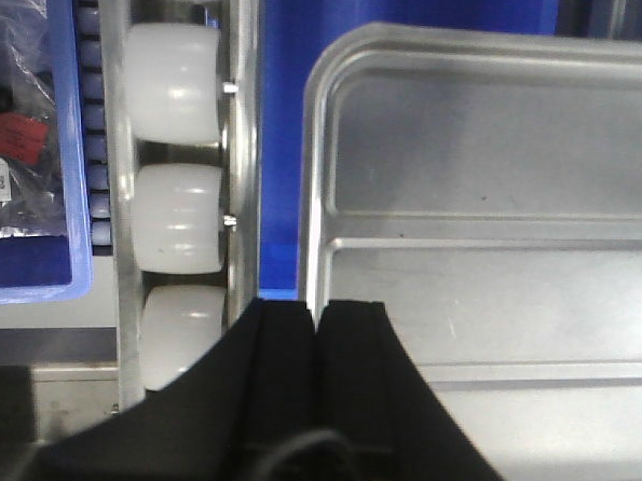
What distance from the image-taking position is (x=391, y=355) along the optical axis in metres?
0.096

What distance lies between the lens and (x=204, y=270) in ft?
0.600

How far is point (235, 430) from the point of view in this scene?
70mm

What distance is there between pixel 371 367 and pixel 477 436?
120 millimetres

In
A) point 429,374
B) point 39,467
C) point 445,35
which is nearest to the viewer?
point 39,467

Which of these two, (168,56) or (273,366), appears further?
(168,56)

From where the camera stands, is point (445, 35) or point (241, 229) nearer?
point (445, 35)

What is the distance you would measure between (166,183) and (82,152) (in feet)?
1.225

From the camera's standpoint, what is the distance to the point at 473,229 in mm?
174

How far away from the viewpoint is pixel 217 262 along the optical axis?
0.185m

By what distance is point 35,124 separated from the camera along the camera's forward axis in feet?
1.949

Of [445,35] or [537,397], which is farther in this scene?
[537,397]

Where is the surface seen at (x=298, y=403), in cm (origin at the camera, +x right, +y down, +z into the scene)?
(-0.3, 2.5, 8.2)

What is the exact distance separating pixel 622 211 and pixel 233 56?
141mm

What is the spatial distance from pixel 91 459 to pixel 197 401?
20mm

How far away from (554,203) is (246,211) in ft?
0.338

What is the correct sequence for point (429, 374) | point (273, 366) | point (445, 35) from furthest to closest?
1. point (429, 374)
2. point (445, 35)
3. point (273, 366)

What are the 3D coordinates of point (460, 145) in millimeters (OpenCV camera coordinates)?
(42, -29, 164)

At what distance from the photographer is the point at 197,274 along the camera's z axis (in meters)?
0.193

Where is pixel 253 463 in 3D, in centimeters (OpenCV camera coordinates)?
(-0.9, 2.8, 6.9)

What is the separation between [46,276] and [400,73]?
0.526 metres

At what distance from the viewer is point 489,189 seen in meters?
0.170

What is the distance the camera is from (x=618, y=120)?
0.557 ft
